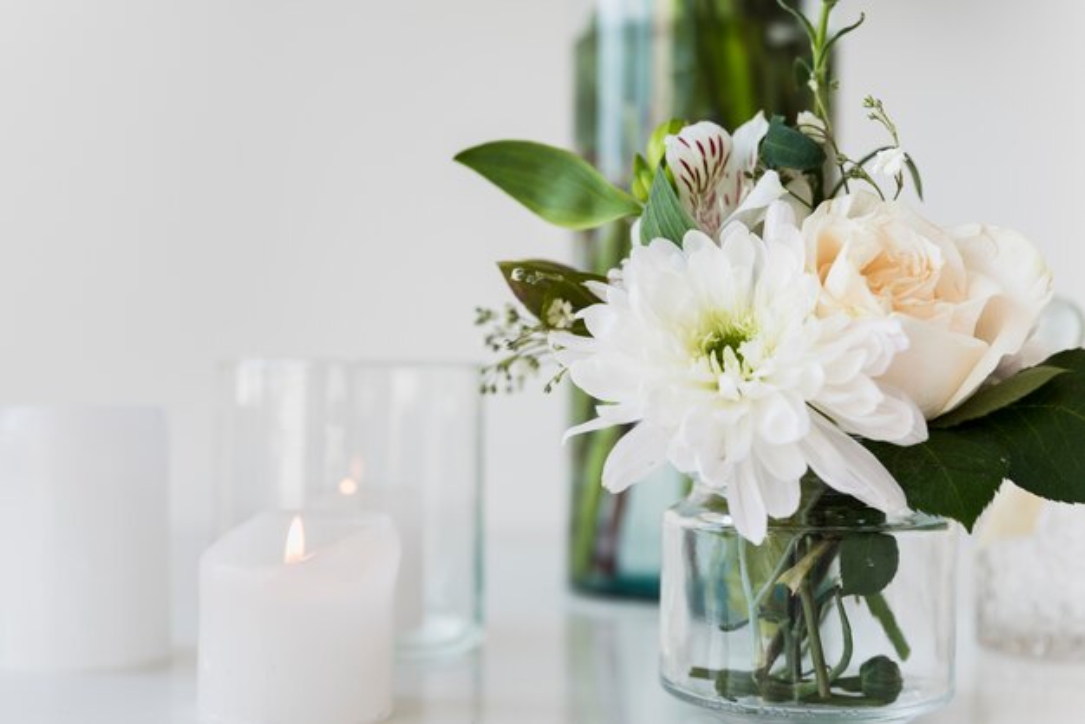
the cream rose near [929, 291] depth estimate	24 in
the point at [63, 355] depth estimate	44 in
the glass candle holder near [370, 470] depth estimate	30 in
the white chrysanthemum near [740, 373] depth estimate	23 in
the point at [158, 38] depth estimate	44 in
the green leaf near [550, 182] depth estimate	27 in
